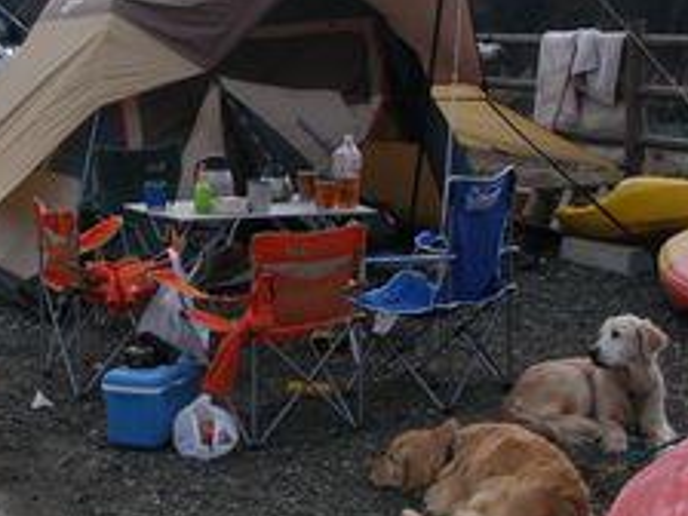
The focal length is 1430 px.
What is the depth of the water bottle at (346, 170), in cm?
783.6
